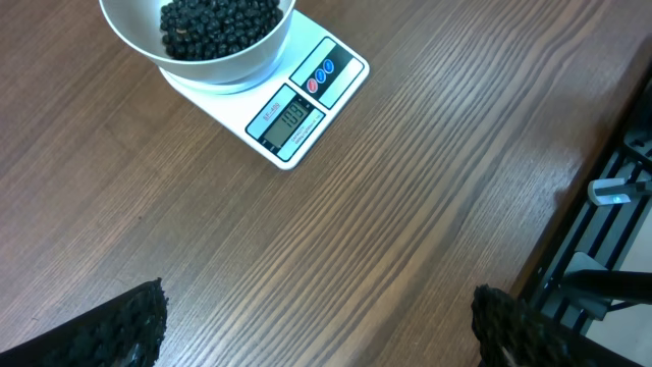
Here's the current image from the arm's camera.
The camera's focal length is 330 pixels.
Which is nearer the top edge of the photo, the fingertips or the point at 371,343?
the fingertips
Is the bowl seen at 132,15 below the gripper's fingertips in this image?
no
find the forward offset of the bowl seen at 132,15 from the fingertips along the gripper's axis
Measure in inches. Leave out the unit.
10.4
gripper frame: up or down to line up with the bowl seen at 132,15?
up
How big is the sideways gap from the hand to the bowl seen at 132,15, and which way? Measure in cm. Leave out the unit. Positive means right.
-17.7
